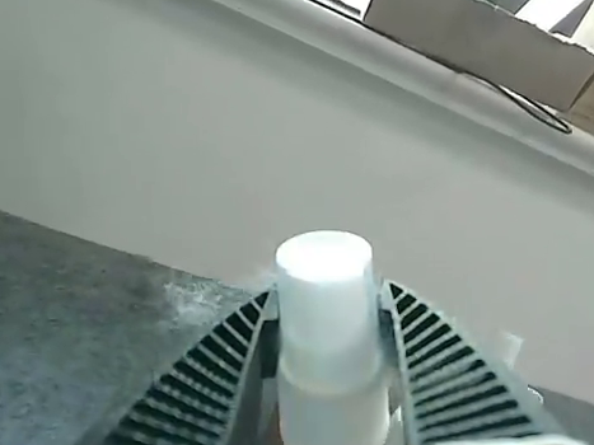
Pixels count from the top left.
> What is the true 3D distance from point (566, 174) to point (347, 319)? No need to be exact.
~472mm.
> How far is point (89, 309) from where the picture was taken? No need to be exact.
~472mm.
> How far off is point (26, 108) from whoever took this picture? No need to be exact.
~465mm.
> How far is point (347, 319) from where the picture was taken? No need to be exact.
~119mm.
> How far back from the lens is point (302, 66)? No need to be exact.
~466mm.
> For the log: distance between point (302, 66) and point (89, 309)? No need to be exact.
~260mm.
